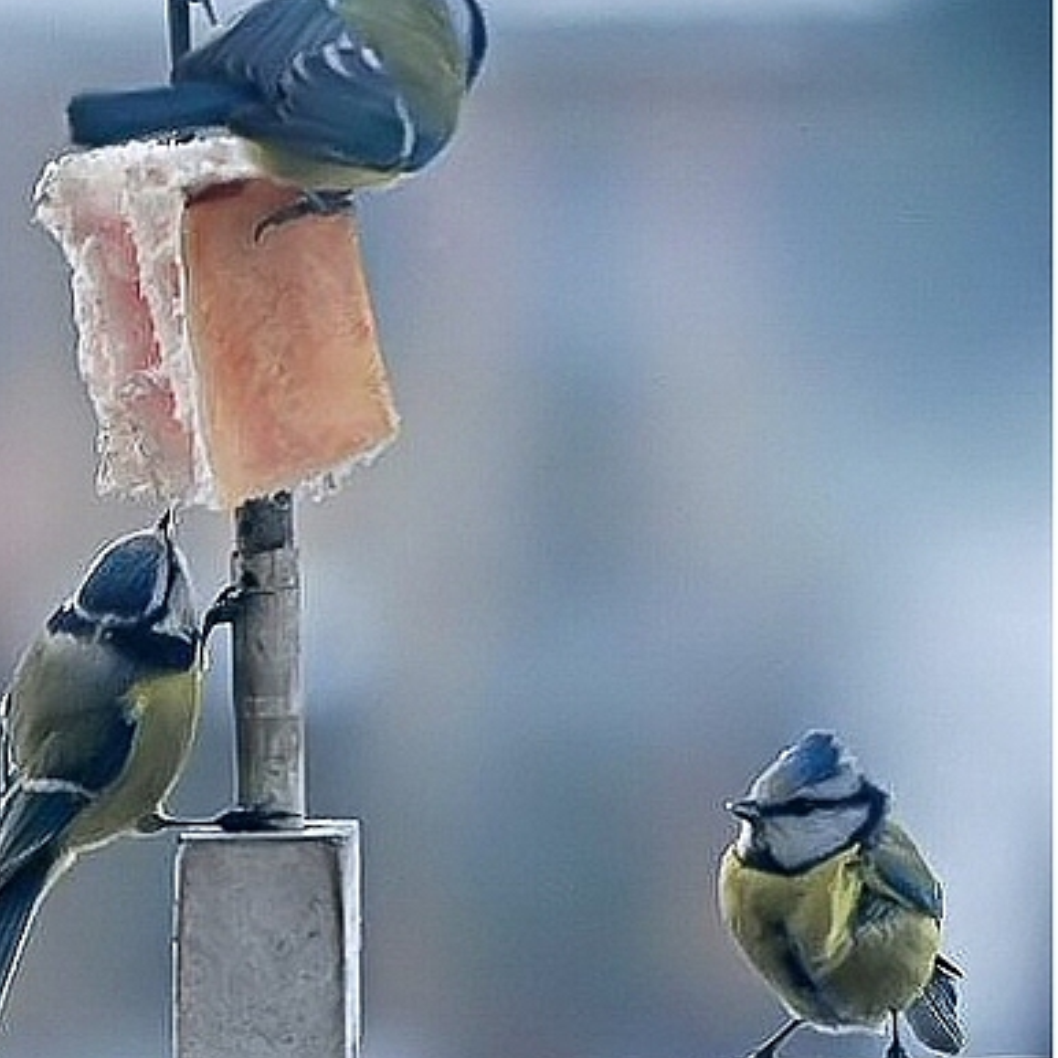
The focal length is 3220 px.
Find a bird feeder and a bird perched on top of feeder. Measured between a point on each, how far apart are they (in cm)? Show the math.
Bird feeder: pixel (242, 439), depth ≈ 62.2 cm
Bird perched on top of feeder: pixel (322, 83), depth ≈ 61.4 cm
Gap across the image ≈ 6.9 cm
Depth gap = 62.2 - 61.4 = 0.8 cm
Total distance = √(gap across the image² + depth gap²) = √(6.9² + 0.8²) = 6.9 cm
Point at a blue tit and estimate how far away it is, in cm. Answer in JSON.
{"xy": [72, 760], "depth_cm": 64.1}
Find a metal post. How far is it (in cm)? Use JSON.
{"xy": [267, 933], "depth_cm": 64.1}
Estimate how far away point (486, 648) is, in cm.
80.9
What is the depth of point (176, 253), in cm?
61.6
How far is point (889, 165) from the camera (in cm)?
81.7
